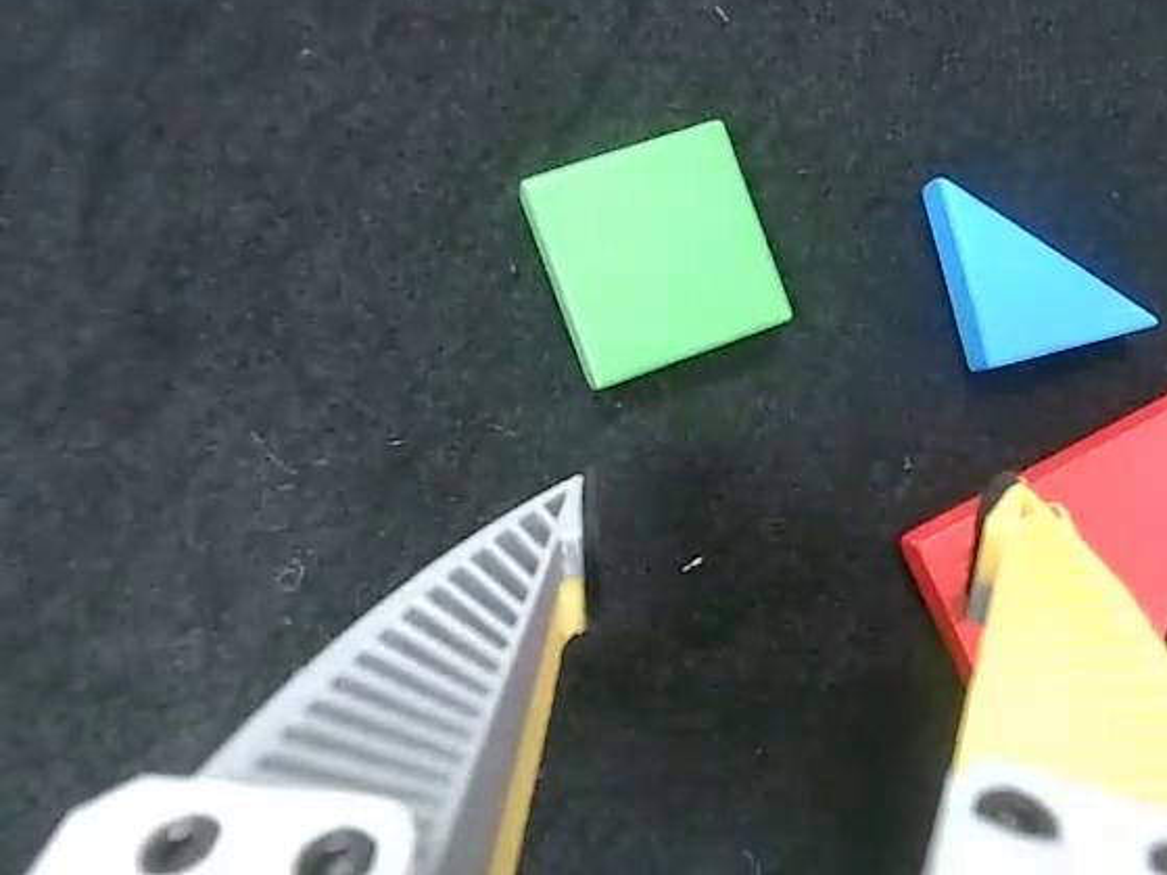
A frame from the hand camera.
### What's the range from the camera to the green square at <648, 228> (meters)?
0.152 meters

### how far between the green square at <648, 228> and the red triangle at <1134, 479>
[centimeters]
9.4 centimeters

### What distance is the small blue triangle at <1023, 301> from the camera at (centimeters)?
16.4 centimeters

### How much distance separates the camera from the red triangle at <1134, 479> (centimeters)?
16.3 centimeters

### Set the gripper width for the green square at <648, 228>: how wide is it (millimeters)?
35 millimeters

